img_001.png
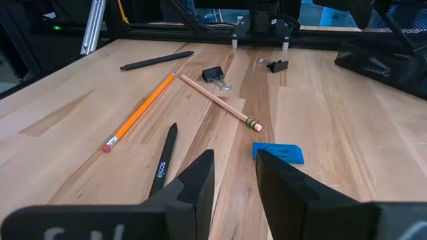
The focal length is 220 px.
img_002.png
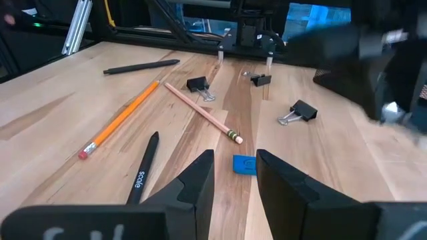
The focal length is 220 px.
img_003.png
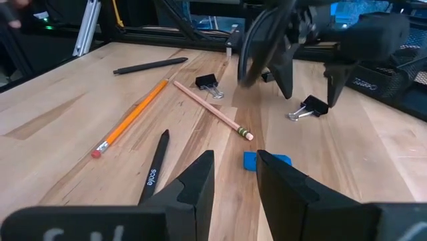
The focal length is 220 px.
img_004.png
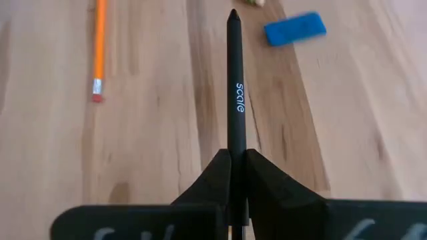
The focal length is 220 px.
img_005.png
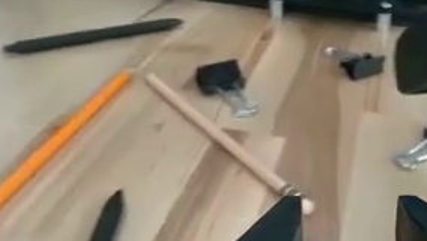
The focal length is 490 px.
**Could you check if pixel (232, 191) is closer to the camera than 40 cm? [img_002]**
yes

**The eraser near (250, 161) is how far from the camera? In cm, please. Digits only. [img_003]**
21.6

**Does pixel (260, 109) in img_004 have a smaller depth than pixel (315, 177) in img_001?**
yes

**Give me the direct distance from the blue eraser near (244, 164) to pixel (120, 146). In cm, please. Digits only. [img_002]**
13.6

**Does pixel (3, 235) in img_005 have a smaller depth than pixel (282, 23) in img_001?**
yes

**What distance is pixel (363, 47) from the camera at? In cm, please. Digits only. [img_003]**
21.3

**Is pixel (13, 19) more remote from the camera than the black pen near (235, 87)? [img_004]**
yes

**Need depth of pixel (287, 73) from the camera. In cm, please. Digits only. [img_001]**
36.2

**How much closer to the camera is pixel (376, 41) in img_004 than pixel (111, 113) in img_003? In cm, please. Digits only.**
11.9

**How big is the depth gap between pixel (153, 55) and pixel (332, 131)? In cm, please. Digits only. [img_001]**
20.2

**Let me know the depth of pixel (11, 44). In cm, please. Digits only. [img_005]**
43.2

